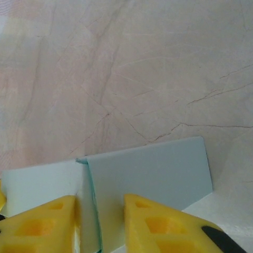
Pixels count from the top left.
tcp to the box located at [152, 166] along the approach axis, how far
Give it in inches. 1 in
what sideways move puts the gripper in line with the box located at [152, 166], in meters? right by 0.03 m
